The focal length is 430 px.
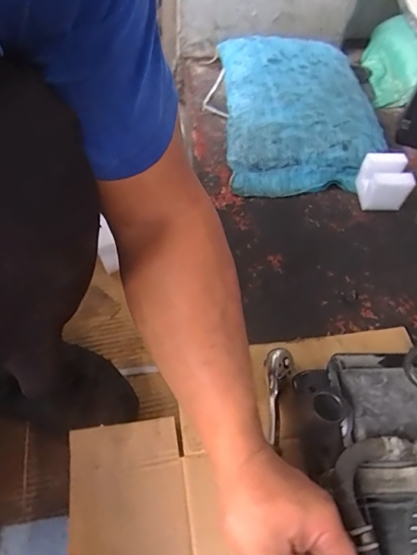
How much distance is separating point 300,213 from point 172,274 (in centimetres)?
40.3

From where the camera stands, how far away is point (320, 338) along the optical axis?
54.5 centimetres

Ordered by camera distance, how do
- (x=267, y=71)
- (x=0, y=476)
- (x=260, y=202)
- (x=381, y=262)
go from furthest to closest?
1. (x=267, y=71)
2. (x=260, y=202)
3. (x=381, y=262)
4. (x=0, y=476)

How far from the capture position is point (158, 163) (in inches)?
11.95

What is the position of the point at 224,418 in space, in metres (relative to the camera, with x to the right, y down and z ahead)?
(0.013, 0.113, 0.342)

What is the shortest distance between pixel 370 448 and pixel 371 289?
277 mm

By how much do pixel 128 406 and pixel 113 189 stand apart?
327mm

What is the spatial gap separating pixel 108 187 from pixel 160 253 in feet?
0.224

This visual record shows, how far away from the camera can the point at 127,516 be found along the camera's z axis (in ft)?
1.405

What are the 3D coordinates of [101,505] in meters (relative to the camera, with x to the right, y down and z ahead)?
(-0.109, 0.232, 0.435)

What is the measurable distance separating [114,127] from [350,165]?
549mm

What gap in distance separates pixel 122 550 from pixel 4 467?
0.648 feet

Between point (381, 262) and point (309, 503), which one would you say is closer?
point (309, 503)

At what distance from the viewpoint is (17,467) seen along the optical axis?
51.5 centimetres

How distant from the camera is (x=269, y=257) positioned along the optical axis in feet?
2.066

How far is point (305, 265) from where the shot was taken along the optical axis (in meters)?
0.622

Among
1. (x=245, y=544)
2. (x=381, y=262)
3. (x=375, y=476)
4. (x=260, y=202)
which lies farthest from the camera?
(x=260, y=202)

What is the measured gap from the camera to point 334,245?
0.645 metres

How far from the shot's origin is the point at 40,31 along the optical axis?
0.206 meters

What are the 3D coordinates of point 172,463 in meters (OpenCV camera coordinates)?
(-0.038, 0.197, 0.451)

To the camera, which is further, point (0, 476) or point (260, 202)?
point (260, 202)

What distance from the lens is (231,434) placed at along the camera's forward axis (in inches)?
13.27

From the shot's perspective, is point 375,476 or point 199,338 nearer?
point 199,338
